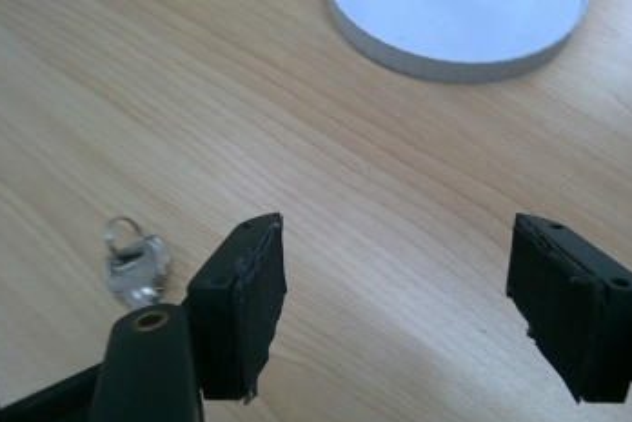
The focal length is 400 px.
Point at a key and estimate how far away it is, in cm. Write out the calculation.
Position in the image: (135, 264)
Edges: (106, 262), (169, 262)
Apparent size = 169 - 106 = 63 px
Physical size ~ 2.6 cm
Distance from the camera = focal length * physical size / apparent size = 400 * 2.6 / 63 = 16.5 cm
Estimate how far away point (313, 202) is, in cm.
19.5
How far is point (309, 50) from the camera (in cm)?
24.0
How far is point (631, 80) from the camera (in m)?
0.231
